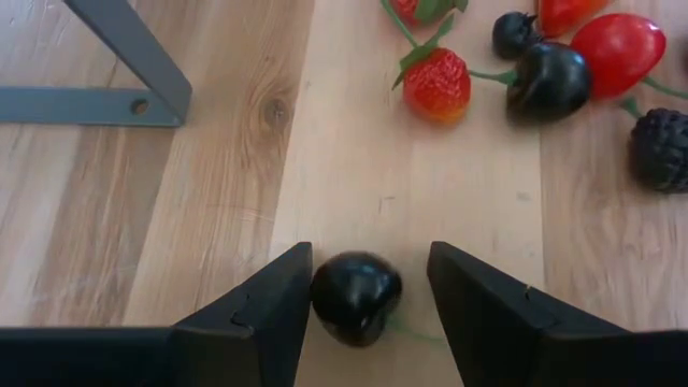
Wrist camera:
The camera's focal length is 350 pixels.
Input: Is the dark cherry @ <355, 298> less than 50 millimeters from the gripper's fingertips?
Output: Yes
